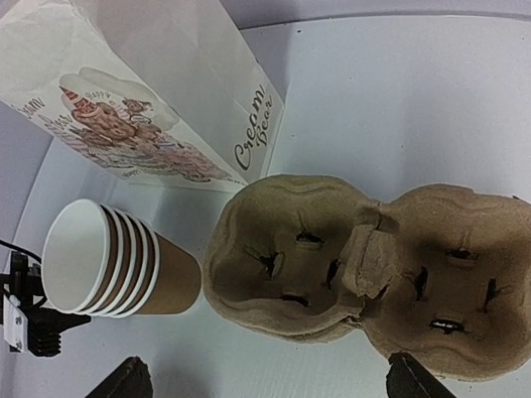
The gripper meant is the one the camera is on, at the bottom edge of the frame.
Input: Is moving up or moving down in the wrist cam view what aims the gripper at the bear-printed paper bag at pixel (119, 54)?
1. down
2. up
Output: 2. up
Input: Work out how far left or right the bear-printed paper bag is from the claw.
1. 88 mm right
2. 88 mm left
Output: 2. 88 mm left
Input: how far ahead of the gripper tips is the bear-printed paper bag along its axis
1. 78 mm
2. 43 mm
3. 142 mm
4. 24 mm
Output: 3. 142 mm
